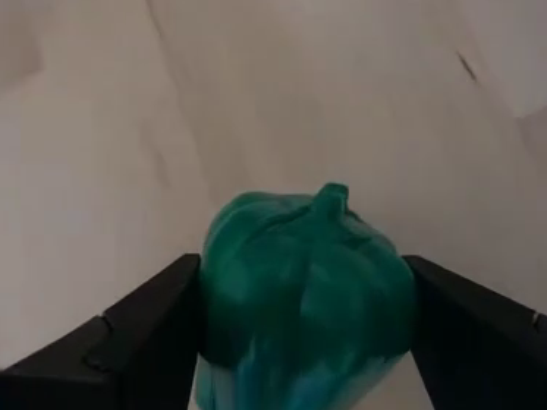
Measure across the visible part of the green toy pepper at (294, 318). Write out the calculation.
Actual size ≈ 4.0 cm
Opposite edges: (208, 315), (413, 324)
Size in the image = √((413 − 208)² + (324 − 315)²) = 205 px
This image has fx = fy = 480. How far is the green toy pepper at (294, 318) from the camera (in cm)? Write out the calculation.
Depth = focal length × actual size / size in the image = 480 × 4.0 / 205 = 9.4 cm
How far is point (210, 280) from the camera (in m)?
0.09
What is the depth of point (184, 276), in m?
0.09
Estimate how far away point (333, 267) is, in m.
0.09
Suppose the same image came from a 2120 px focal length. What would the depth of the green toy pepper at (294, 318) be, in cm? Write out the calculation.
Depth = focal length × actual size / size in the image = 2120 × 4.0 / 205 = 41.4 cm
